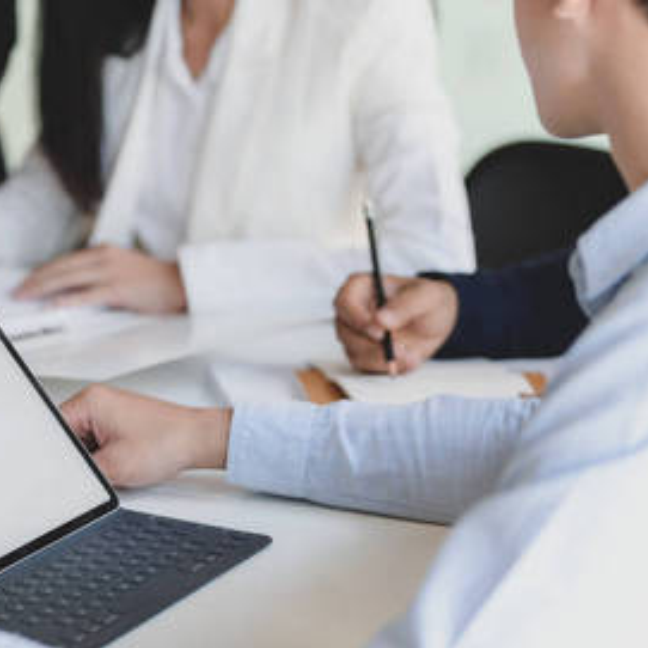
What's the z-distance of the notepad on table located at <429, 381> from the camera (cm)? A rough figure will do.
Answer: The notepad on table located at <429, 381> sits about 168 cm away.
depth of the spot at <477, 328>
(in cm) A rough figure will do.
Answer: 174 cm or so.
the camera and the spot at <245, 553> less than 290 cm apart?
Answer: yes
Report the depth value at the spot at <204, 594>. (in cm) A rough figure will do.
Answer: About 130 cm from the camera.
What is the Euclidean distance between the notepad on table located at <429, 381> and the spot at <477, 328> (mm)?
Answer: It's about 84 mm.
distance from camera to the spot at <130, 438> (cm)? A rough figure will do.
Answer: Close to 147 cm.
